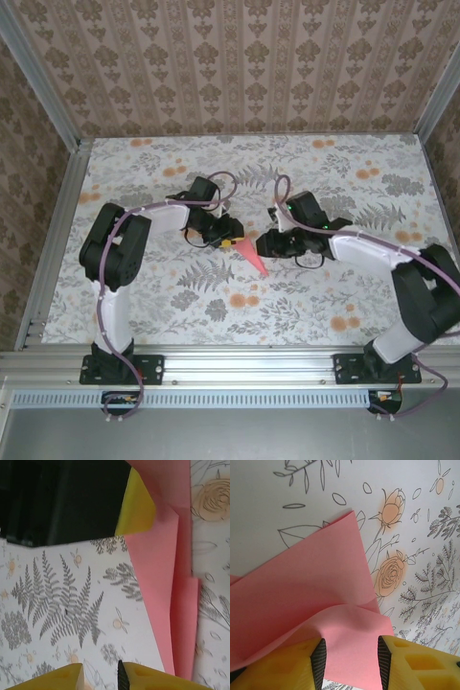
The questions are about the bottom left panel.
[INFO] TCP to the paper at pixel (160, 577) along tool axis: 0.078m.
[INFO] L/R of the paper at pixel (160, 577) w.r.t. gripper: Right.
